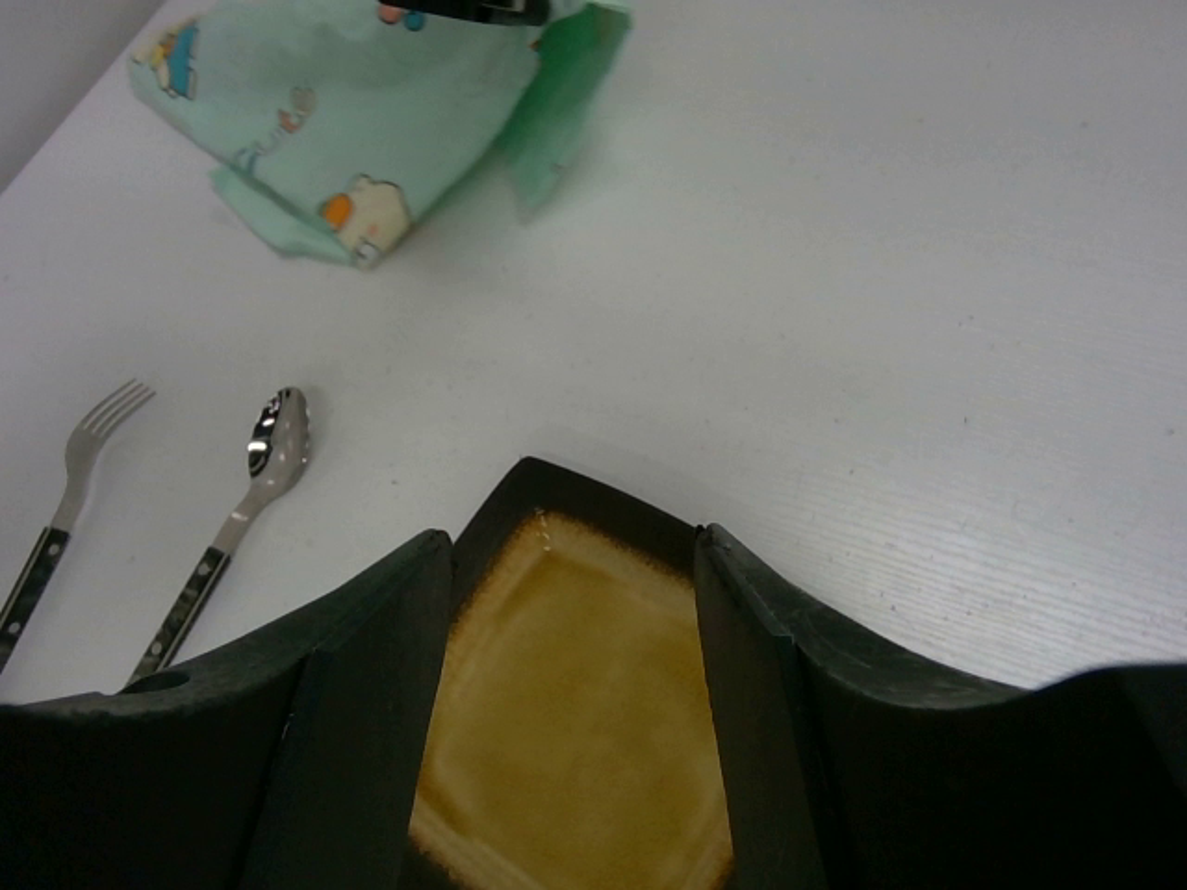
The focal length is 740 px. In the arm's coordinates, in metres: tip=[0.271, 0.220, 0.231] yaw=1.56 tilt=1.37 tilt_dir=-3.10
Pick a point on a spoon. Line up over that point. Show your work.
Spoon: pixel (279, 449)
Spot straight below the gripper: (683, 701)
Offset right in the picture ≈ -0.213 m
Offset up in the picture ≈ 0.138 m
Picture right, in the arm's axes = (cos(yaw), sin(yaw)) = (cos(1.56), sin(1.56)) = (0.011, 1.000)
Picture up, in the arm's axes = (-sin(yaw), cos(yaw)) = (-1.000, 0.011)
Move = offset right × picture right + offset up × picture up = -0.213 × (0.011, 1.000) + 0.138 × (-1.000, 0.011) = (-0.140, -0.211) m
New position = tip + move = (0.271, 0.220) + (-0.140, -0.211) = (0.131, 0.009) m
Distance to move = √((-0.140)² + (-0.211)²) = 0.253 m
Already lined up (within 0.02 m)? 0.253 ≥ 0.02, so no
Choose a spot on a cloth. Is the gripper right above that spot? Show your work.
Cloth: pixel (344, 119)
Spot straight below the gripper: (683, 701)
Offset right in the picture ≈ -0.196 m
Offset up in the picture ≈ 0.366 m
Picture right, in the arm's axes = (cos(yaw), sin(yaw)) = (cos(1.56), sin(1.56)) = (0.011, 1.000)
Picture up, in the arm's axes = (-sin(yaw), cos(yaw)) = (-1.000, 0.011)
Move = offset right × picture right + offset up × picture up = -0.196 × (0.011, 1.000) + 0.366 × (-1.000, 0.011) = (-0.368, -0.192) m
New position = tip + move = (0.271, 0.220) + (-0.368, -0.192) = (-0.097, 0.028) m
Distance to move = √((-0.368)² + (-0.192)²) = 0.415 m
Lined up (within 0.02 m)? 0.415 ≥ 0.02, so no
